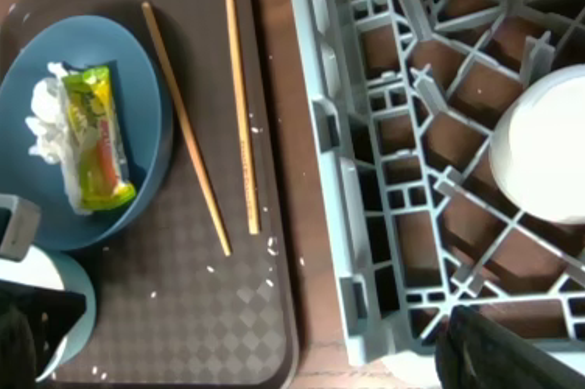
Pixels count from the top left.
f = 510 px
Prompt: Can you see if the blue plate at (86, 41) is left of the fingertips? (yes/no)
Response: Yes.

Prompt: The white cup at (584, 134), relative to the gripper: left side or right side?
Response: Right.

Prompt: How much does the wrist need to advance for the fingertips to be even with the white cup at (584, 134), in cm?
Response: About 12.7 cm.

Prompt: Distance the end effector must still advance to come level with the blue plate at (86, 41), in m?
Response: About 0.389 m.

